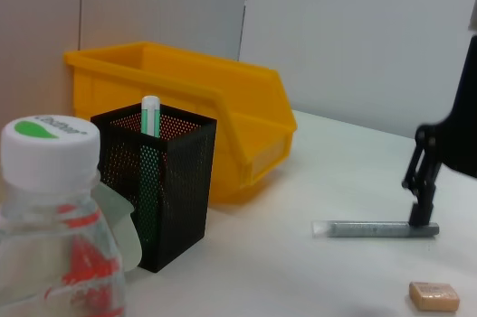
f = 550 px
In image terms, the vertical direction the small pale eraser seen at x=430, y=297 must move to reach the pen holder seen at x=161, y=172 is up.
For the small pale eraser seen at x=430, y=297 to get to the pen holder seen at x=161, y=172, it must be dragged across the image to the left.
